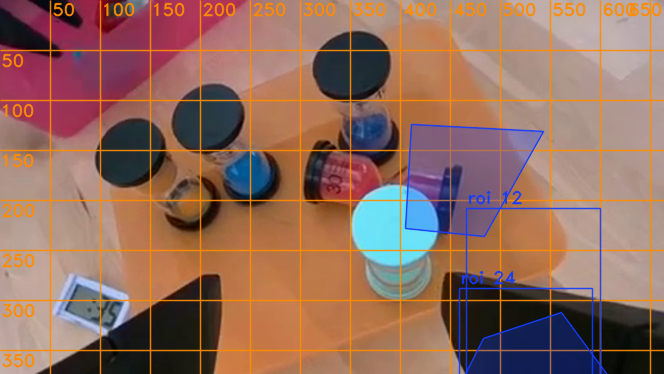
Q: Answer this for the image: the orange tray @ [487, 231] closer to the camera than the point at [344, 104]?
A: no
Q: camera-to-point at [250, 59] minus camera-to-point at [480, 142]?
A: approximately 6.7 cm
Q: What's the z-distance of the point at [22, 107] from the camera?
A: approximately 37.6 cm
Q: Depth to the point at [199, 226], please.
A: approximately 37.0 cm
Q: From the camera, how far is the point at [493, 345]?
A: approximately 8.6 cm
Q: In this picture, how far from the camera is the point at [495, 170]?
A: approximately 35.5 cm
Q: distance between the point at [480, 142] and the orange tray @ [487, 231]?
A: approximately 6.8 cm
